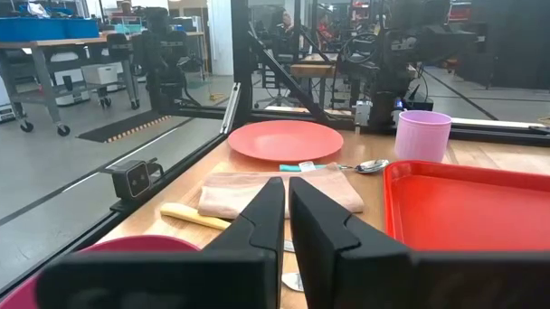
on the wrist cam picture how far up or down is the tray at x=461, y=208 from where the fingers aim
In mm, please. Just the number. Positive means up.
-171
How far is the tray at x=461, y=208 displaced sideways from the gripper fingers? In mm, please. Just the number. Use signs: + is right.
272
Ignoring left-right and up-down, how far ahead of the fingers along the tool axis is the tray at x=461, y=208? In mm, please. Just the number.
258
